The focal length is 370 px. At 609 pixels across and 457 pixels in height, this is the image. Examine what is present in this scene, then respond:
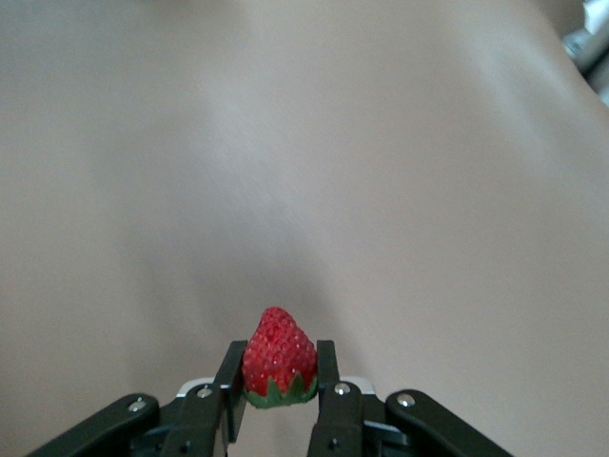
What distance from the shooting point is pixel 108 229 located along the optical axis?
0.252 m

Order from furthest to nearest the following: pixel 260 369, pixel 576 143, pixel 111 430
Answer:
pixel 576 143
pixel 260 369
pixel 111 430

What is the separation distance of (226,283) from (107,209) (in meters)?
0.105

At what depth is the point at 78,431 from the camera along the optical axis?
9.9 cm

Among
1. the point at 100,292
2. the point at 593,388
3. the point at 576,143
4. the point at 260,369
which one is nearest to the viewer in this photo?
the point at 260,369

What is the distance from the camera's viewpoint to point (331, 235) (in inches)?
9.52

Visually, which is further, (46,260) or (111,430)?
(46,260)

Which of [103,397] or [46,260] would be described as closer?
[103,397]

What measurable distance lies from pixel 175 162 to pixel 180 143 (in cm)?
1.6

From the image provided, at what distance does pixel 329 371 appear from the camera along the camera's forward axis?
5.28 inches

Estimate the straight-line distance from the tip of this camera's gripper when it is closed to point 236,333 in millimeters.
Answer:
66

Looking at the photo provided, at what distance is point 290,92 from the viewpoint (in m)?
0.286

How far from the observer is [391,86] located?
284 millimetres

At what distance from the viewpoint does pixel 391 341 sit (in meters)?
0.215

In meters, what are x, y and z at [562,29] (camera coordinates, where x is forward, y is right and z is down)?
(0.293, 0.205, -0.161)

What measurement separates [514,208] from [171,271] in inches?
8.99

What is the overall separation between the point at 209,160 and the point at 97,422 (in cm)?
19.5

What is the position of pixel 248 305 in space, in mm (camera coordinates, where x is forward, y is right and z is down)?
(227, -36, 46)

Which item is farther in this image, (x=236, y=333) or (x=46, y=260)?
(x=46, y=260)

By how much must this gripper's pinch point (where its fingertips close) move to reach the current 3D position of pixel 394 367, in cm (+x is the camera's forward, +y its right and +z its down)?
(4.6, 6.1, 1.9)

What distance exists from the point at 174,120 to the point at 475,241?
23.3 centimetres

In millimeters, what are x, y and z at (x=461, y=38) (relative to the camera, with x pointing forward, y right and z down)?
(297, 125, -156)

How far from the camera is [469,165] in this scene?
0.842 ft

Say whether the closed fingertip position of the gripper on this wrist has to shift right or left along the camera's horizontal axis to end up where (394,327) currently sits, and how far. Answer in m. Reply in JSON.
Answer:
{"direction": "right", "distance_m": 0.063}

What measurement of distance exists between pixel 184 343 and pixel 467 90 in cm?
26.9

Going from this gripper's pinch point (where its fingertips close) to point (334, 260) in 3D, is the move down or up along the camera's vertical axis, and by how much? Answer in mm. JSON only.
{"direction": "up", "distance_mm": 40}

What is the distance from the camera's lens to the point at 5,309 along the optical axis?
0.233 metres
